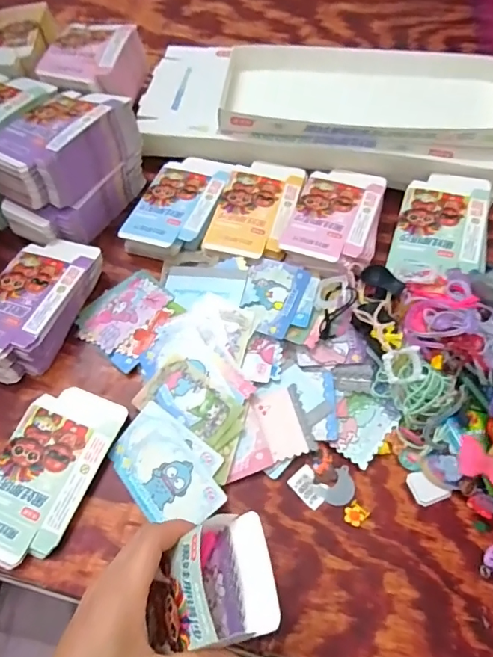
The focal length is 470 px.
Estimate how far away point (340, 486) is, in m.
0.40
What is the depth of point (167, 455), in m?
0.41
